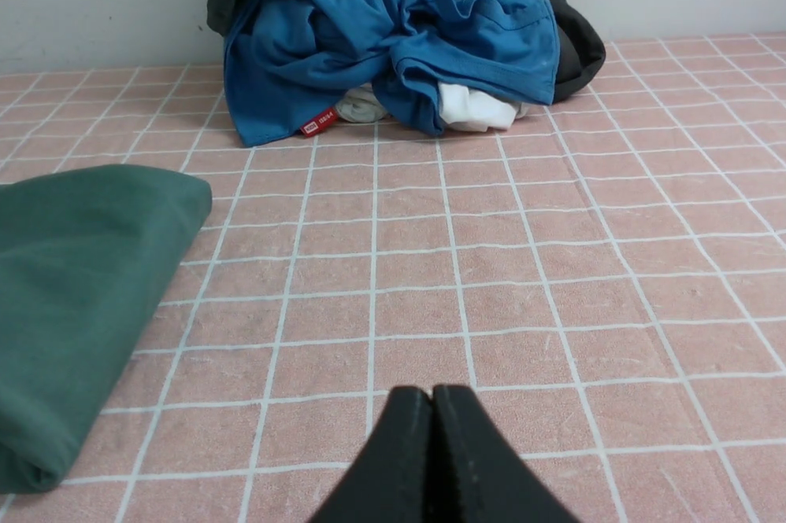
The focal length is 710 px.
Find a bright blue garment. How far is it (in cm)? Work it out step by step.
Position in the image: (393, 36)
Endpoints: (225, 57), (557, 38)
Size in the image = √((557 - 225)² + (57 - 38)²) = 333 px
Real size ≈ 26.7 cm
Depth = focal length × real size / size in the image = 710 × 26.7 / 333 = 56.9 cm
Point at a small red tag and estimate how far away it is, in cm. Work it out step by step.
Position in the image: (319, 123)
Endpoints: (302, 134), (336, 112)
Size in the image = √((336 - 302)² + (134 - 112)²) = 40 px
Real size ≈ 3.3 cm
Depth = focal length × real size / size in the image = 710 × 3.3 / 40 = 58.6 cm
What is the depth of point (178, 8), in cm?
71.9
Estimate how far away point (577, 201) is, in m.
0.48
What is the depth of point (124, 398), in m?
0.34
